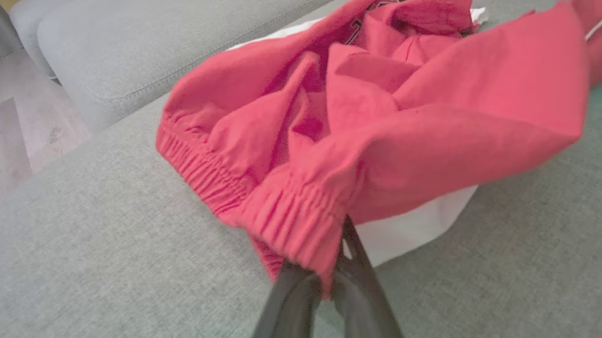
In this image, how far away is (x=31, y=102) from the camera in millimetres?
1587

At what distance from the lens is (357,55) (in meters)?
0.173

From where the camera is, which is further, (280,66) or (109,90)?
(109,90)

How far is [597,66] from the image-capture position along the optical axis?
6.52 inches

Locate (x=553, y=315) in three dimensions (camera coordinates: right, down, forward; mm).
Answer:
(95, 55, 103)

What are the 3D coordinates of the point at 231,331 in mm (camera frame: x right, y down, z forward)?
(-28, 67, 123)

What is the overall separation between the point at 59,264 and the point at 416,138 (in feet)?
0.652

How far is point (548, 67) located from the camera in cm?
13.1

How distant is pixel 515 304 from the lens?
107 millimetres

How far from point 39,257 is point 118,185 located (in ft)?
0.197

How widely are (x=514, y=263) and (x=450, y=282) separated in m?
0.029

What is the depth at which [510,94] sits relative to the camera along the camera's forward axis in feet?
0.439

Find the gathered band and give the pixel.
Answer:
(293,213)

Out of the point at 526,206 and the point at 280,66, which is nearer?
the point at 526,206

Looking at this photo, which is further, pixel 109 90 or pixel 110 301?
pixel 109 90

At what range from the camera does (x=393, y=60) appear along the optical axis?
0.581 feet

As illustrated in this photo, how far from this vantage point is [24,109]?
1.547 metres

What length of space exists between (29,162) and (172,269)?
1.337 meters
